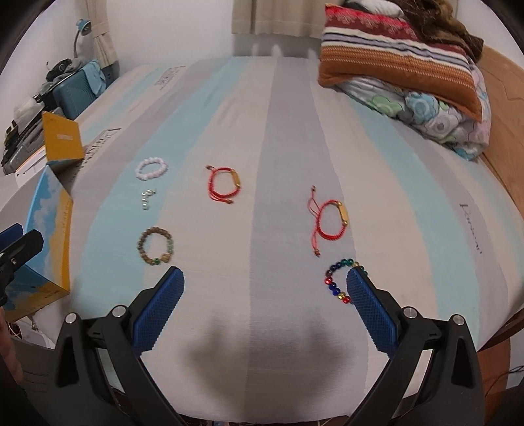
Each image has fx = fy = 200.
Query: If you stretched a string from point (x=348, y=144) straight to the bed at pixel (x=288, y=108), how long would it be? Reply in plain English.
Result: Best guess: 8.9 inches.
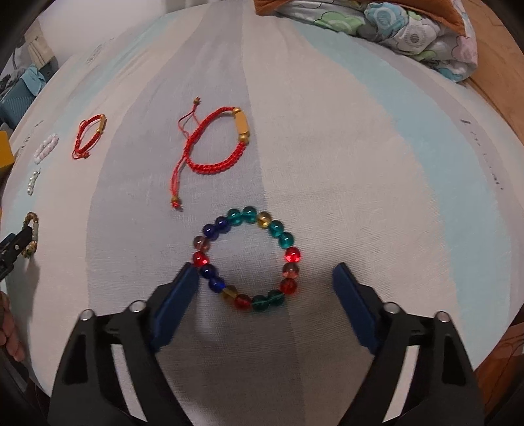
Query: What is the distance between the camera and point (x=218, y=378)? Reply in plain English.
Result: Looks like 3.5 inches.
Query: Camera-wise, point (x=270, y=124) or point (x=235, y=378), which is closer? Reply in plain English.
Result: I'd say point (x=235, y=378).
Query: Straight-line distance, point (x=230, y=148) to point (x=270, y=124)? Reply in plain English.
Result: ~1.7 inches
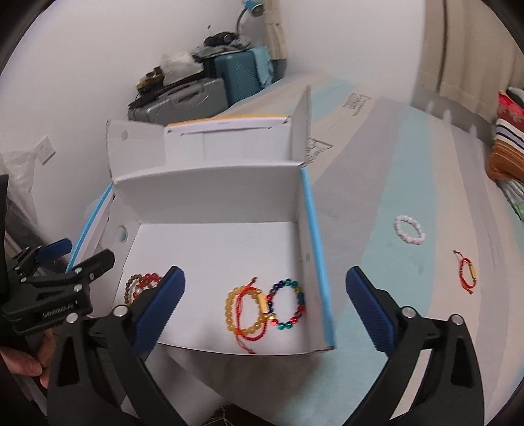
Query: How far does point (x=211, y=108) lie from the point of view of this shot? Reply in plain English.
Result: 33.2 inches or so.
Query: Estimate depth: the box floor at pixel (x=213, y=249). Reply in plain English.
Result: Maybe 12.9 inches.
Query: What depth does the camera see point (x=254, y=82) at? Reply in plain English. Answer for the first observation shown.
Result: Point (x=254, y=82) sits about 26.1 inches away.
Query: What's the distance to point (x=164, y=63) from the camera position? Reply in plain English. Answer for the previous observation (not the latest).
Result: It's about 10.0 inches away.
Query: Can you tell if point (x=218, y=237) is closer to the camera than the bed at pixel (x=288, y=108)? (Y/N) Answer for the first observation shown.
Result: Y
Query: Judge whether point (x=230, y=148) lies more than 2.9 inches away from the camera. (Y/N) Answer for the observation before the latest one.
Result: Y
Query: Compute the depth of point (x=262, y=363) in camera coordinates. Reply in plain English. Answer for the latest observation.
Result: Close to 8.2 inches.
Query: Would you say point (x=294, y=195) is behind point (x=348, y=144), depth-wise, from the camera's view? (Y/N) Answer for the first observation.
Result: N
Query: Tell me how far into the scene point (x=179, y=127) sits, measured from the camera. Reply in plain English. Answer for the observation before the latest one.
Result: Estimated at 6.3 inches.
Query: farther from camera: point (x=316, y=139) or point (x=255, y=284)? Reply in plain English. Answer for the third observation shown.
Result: Farther: point (x=316, y=139)
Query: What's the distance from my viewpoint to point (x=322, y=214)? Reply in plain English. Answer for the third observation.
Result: 14.5 inches from the camera.
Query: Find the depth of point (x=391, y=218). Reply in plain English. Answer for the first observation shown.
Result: Somewhere near 12.2 inches.
